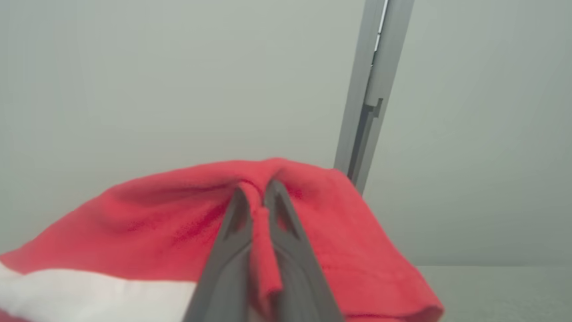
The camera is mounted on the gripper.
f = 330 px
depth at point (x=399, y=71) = 55.6 centimetres
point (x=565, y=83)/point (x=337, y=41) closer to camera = point (x=337, y=41)
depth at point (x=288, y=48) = 51.0 centimetres
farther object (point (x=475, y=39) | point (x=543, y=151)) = point (x=543, y=151)
